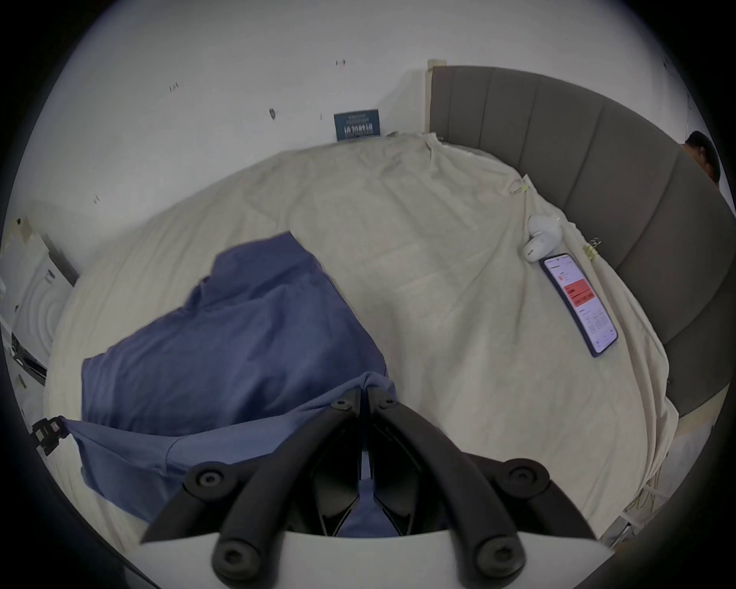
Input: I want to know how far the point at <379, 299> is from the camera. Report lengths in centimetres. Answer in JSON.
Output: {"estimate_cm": 24.3}
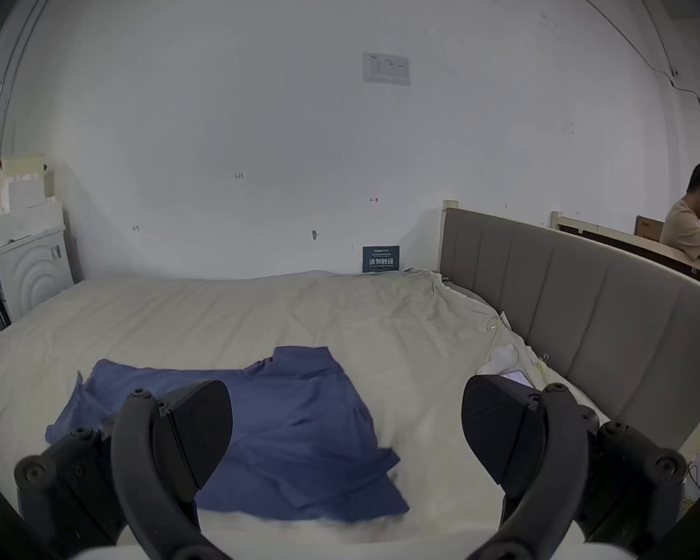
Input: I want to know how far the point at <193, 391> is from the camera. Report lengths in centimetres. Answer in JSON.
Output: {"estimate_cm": 7.5}
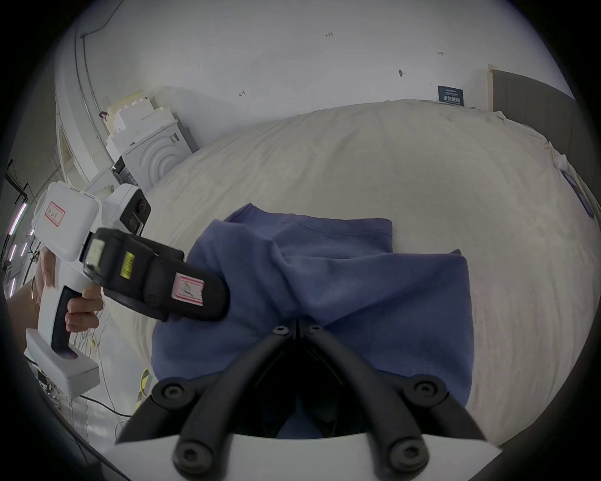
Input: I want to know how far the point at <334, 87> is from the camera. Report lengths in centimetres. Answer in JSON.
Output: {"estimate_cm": 75.1}
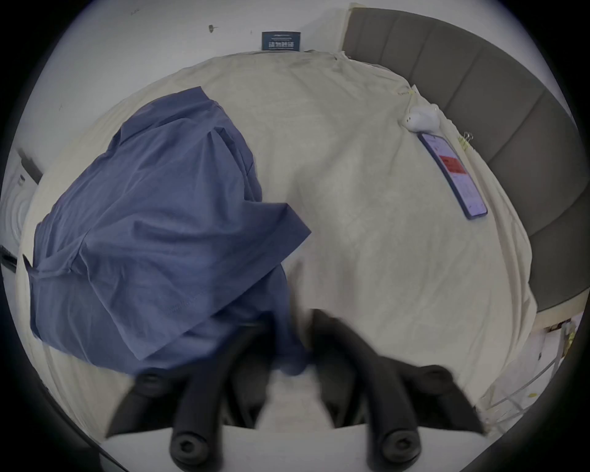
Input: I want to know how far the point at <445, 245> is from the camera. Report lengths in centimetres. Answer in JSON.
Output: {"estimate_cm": 14.2}
